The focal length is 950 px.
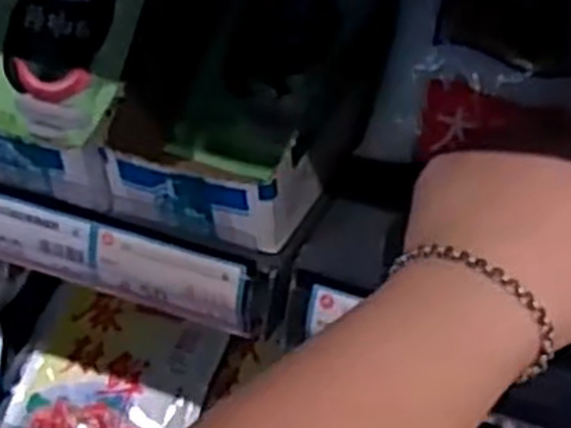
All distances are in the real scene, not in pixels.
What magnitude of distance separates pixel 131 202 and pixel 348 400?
20.2cm

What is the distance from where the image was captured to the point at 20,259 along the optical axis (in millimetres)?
474

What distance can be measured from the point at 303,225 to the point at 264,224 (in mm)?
29

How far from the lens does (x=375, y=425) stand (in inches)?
10.40

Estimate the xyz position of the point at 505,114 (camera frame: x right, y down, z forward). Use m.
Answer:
(0.102, -0.046, 0.438)

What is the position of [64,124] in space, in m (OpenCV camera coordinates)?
(-0.101, -0.040, 0.445)

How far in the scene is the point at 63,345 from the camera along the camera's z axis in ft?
2.163

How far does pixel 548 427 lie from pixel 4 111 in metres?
0.287

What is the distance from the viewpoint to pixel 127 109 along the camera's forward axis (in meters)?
0.442

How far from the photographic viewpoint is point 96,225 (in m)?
0.445

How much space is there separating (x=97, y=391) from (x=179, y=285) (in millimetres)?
235

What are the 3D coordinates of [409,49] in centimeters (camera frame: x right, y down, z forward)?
(5.9, -7.7, 45.2)

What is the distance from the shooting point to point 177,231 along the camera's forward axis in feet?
1.413

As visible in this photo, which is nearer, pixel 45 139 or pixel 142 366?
pixel 45 139

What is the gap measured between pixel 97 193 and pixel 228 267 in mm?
70

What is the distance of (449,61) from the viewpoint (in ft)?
1.445

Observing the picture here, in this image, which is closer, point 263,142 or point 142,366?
point 263,142

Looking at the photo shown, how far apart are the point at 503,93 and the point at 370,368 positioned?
0.667 feet

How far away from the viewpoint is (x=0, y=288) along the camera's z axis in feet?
2.193

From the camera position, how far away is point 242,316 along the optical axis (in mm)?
428

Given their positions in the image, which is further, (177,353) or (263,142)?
(177,353)
